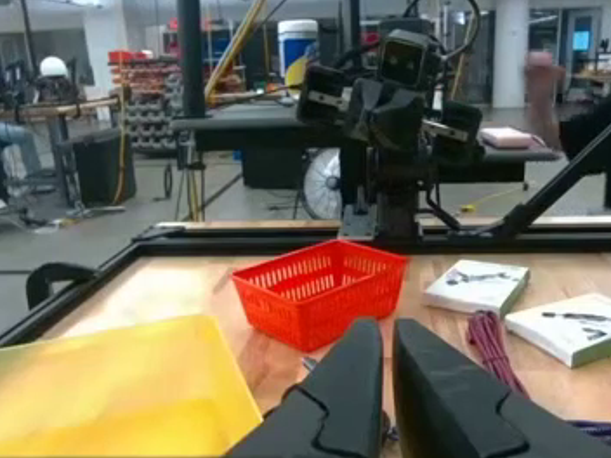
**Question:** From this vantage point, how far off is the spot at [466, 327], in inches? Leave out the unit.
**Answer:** 21.8

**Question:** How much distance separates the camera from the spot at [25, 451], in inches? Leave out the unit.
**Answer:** 15.1

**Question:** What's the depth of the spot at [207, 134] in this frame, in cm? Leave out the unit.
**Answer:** 115.2

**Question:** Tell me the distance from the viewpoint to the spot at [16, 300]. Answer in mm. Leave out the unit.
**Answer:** 2342

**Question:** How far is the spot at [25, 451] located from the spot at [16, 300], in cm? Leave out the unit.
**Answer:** 219.8

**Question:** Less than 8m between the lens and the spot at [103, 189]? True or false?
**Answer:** true

